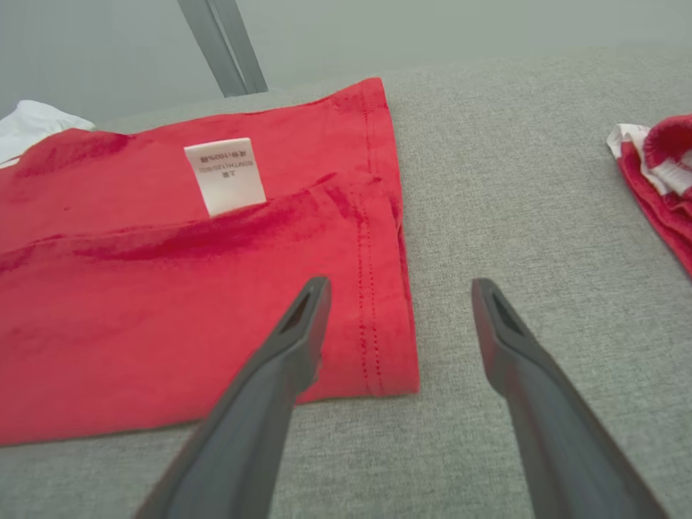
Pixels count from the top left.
- If the camera pans steadily, which direction, left or right, makes the garment at (x=111, y=298) drop out of view soonest?
(A) right
(B) left
- (A) right
- If one arm comes in from the left edge of the photo and another from the right, which arm is nearer to the white care label at (x=223, y=163), left or right?
(A) left
(B) right
- (A) left
